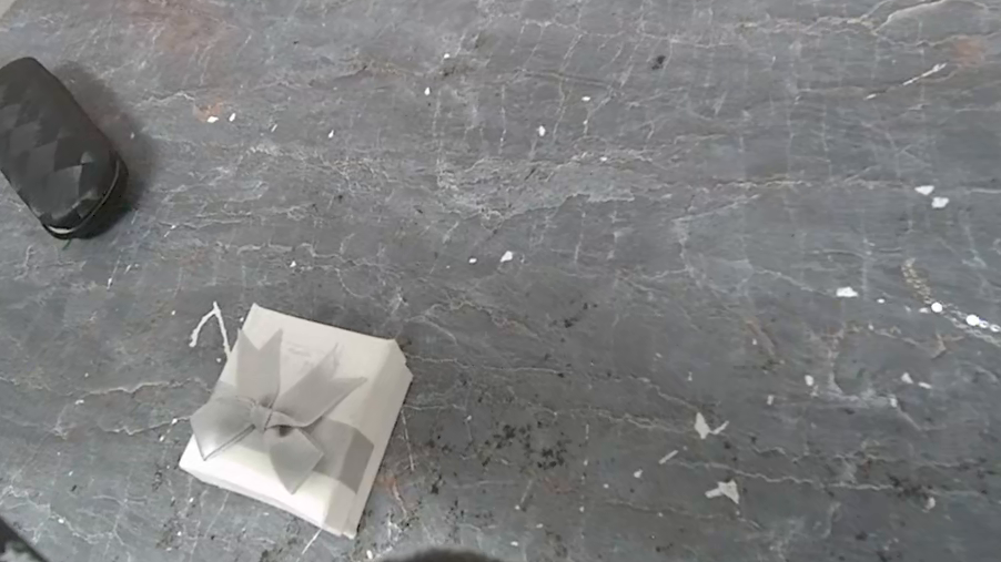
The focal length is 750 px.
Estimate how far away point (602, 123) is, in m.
0.359
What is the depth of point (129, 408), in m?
0.375
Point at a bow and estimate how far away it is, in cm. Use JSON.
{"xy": [255, 412], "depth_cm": 30.2}
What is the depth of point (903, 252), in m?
0.290
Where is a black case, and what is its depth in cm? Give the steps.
Position in the image: (48, 149)
Edges: (9, 181), (89, 119)
Span in the image = √((89 − 9)² + (181 − 119)²) = 101 px
Actual span ≈ 5.8 cm
Depth = focal length × actual span / span in the image = 750 × 5.8 / 101 = 43.1 cm
